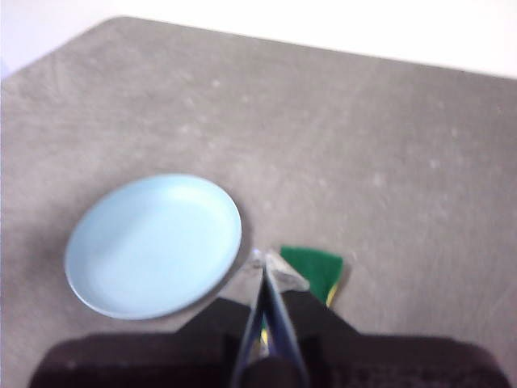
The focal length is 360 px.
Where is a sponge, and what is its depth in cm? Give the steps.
Location: (315, 265)
Edges: (287, 262), (338, 282)
Span in pixels = √((338 - 287)² + (282 - 262)²) = 55 px
Physical span ≈ 5.6 cm
Depth = focal length · physical span / span in pixels = 360 · 5.6 / 55 = 36.7 cm
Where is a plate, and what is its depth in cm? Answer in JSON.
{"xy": [153, 242], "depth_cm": 44.2}
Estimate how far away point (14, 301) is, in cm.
41.0
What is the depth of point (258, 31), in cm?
80.9
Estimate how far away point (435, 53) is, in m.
0.679
